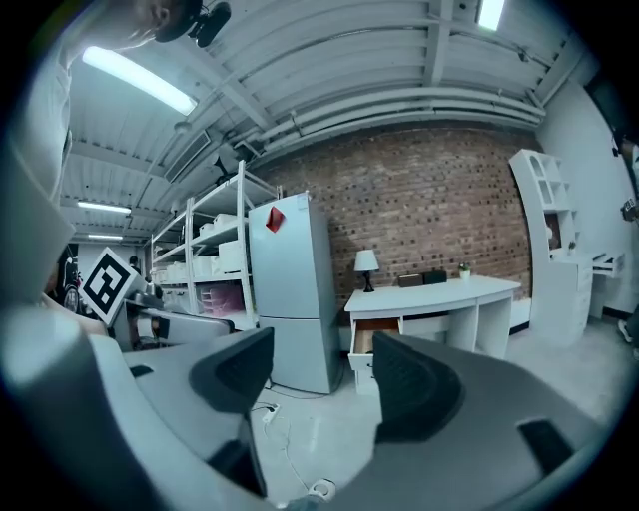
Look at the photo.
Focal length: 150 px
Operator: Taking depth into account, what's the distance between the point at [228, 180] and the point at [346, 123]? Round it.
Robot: 1.4 m
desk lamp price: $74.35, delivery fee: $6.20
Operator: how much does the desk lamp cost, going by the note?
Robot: $74.35
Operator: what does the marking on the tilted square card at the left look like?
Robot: it's a black and white blocky pattern, like a fiducial marker.
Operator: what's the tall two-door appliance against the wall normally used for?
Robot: keeping food cold
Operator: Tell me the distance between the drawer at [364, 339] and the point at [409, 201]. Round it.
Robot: 1.3 m
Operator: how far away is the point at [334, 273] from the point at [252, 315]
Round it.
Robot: 0.9 m
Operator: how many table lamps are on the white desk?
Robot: there's one table lamp on the desk.
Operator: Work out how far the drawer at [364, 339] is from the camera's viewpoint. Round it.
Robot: 0.9 m
